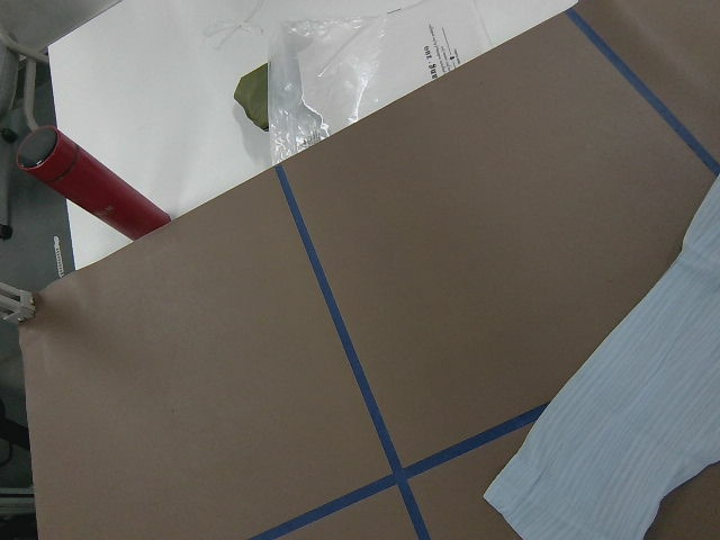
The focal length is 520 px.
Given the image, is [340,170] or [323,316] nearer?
[323,316]

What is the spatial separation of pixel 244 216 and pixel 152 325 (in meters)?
0.172

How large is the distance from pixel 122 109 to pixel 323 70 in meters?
0.412

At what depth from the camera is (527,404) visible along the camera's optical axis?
476 millimetres

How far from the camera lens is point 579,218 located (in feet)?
1.727

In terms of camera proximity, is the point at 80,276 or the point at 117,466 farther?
the point at 80,276

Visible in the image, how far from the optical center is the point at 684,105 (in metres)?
0.538

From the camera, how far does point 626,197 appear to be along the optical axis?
0.520 m

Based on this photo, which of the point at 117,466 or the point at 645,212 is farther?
the point at 117,466

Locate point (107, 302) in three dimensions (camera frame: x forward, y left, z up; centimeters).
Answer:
(66.2, 32.0, -3.7)

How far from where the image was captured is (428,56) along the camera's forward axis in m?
0.792

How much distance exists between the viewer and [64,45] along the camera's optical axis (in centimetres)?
109.3

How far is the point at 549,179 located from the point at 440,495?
33.5 centimetres

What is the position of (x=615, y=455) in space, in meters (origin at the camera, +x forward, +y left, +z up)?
(0.438, -0.214, -0.152)

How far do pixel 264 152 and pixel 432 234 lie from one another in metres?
0.372

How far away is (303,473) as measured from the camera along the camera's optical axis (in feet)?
1.676

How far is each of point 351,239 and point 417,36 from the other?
1.341 ft

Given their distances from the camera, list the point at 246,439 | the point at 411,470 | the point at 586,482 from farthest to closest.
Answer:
the point at 246,439, the point at 411,470, the point at 586,482

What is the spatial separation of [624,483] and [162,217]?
674mm

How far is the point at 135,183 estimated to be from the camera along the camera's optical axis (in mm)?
880

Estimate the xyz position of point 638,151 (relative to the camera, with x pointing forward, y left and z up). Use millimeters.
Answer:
(534, -284, 125)

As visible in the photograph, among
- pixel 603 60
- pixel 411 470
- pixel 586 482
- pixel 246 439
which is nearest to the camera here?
pixel 586 482

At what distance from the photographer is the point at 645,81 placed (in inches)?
22.10
